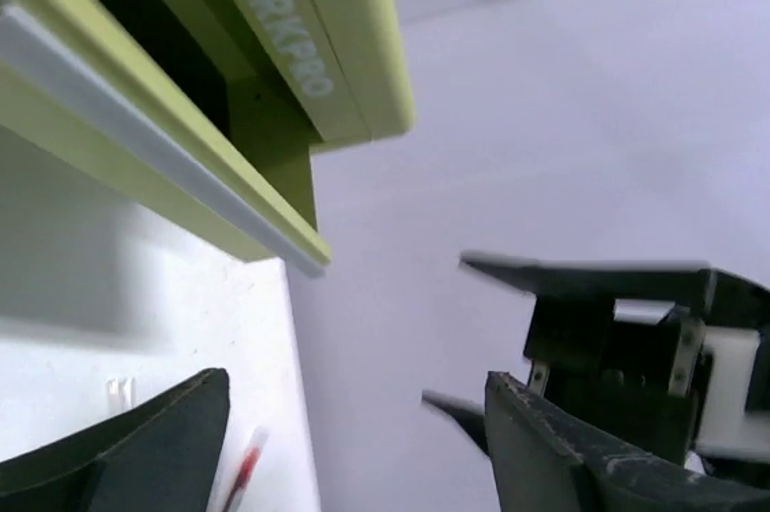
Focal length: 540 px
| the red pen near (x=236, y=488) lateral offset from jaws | Left: 4.4 inches. |
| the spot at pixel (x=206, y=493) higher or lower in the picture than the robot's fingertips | Lower. |
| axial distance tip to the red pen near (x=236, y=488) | 3.8 inches. |
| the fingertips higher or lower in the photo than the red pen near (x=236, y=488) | Higher. |
